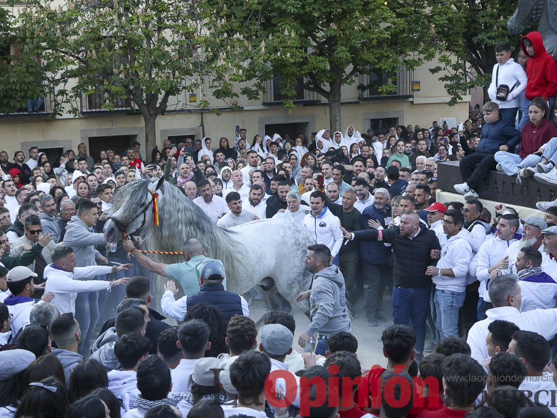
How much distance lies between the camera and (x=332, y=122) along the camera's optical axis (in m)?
22.8

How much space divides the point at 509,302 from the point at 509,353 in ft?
4.24

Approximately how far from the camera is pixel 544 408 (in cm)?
356

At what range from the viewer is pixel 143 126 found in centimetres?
2301

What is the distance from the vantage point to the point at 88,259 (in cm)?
822

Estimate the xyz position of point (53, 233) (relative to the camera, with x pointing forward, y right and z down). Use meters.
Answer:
(8.73, -2.81, 0.30)

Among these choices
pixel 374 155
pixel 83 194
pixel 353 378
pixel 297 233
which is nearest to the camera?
pixel 353 378

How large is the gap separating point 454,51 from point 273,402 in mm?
20131

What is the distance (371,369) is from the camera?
176 inches

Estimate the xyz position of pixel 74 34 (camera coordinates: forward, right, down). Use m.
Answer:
(17.42, -5.08, -4.34)

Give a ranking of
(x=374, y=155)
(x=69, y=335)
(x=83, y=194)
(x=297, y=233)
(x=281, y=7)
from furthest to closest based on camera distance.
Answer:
(x=281, y=7), (x=374, y=155), (x=83, y=194), (x=297, y=233), (x=69, y=335)

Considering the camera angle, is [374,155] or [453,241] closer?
[453,241]

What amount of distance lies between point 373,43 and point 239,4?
4108mm

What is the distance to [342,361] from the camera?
4153mm

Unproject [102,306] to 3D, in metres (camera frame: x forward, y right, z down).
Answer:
(8.96, -2.26, 1.25)

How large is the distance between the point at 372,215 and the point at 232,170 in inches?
216

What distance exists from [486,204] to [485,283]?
2543 millimetres

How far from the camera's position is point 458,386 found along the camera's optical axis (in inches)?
156

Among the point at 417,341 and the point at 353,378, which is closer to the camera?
the point at 353,378

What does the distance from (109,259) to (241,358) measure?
591 cm

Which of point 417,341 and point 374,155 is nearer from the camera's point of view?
point 417,341

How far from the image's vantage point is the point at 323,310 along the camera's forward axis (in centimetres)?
639

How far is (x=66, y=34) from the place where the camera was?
17539mm
